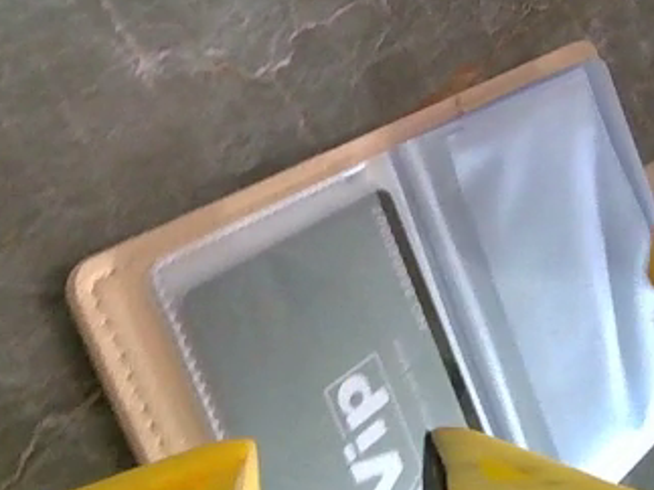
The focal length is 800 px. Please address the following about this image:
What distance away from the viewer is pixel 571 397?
19.3 cm

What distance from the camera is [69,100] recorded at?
0.13 metres

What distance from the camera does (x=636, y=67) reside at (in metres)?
0.24

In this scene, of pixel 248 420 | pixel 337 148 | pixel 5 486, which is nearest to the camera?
pixel 5 486

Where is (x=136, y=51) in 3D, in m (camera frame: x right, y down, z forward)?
(-0.034, -0.034, 0.139)

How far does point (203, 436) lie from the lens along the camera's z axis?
0.444ft

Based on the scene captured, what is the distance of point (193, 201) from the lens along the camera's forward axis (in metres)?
0.14

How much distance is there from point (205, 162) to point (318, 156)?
0.02 metres

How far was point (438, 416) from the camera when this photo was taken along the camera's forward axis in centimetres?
16.6

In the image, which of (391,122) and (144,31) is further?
(391,122)

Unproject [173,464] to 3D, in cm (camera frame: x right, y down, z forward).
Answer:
(-1.6, 2.3, 8.4)

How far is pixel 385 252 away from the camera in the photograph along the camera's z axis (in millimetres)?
163

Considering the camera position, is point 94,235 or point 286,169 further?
point 286,169

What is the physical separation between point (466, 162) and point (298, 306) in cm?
5.4

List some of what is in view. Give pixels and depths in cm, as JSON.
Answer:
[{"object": "card holder", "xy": [106, 329], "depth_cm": 12.7}]

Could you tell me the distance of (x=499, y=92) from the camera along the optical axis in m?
0.20

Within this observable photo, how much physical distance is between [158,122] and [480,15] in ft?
0.32

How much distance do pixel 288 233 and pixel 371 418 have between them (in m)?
0.04
